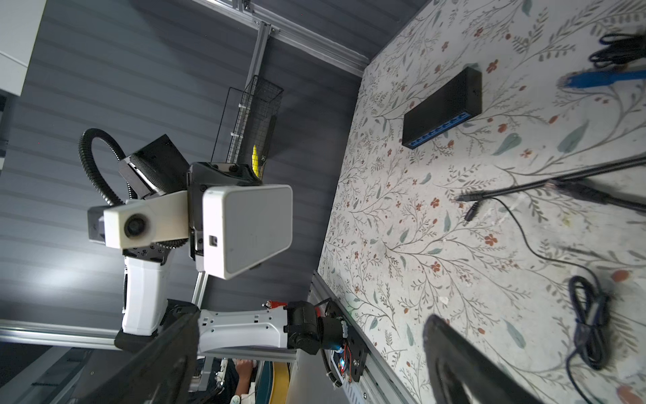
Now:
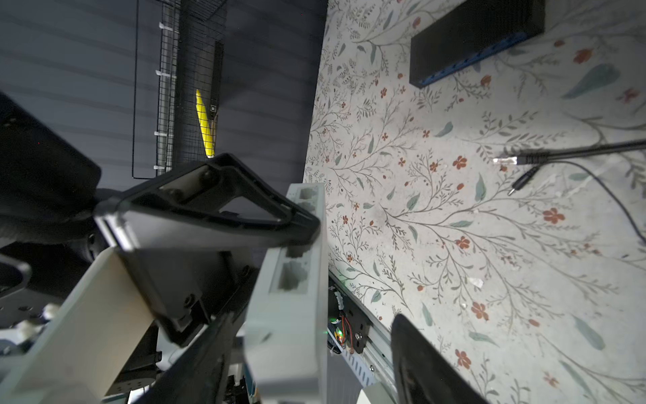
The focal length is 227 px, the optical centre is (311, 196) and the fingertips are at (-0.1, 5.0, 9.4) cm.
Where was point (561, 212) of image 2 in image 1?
[494, 237]
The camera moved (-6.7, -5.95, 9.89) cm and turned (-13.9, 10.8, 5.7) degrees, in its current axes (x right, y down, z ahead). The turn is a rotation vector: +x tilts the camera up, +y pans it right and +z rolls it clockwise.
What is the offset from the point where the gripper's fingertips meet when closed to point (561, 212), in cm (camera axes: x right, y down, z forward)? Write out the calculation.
Match in image 1: (494, 237)
Lens distortion: small
Corrected for the turn = (494, 237) rotated by (13.9, -10.8, -5.7) degrees = (432, 166)
Disparity in x = 432 − 561 = -129 px
Pixels from centre = 432 − 311 = 121 px
Depth = (focal length × move right − pixels from centre × move ahead) ÷ disparity = (227 × (-6.7) − 121 × 9.89) ÷ (-129) = (-1520.9 − 1196.69) ÷ (-129) = -2717.59 ÷ (-129) = 21.1 cm
Right of the camera = (x − centre x) × depth ÷ focal length = (561 − 311) × 21.1 ÷ 227 = 23.2 cm
Down from the camera = (y − centre y) × depth ÷ focal length = (212 − 196) × 21.1 ÷ 227 = 1.5 cm
From the fingertips = (right, down, depth) − fingertips = (23.2, 1.5, 21.1) − (-0.1, 5.0, 9.4) = (23.3, -3.5, 11.7) cm
If I closed now, would that point be between the fingertips? no
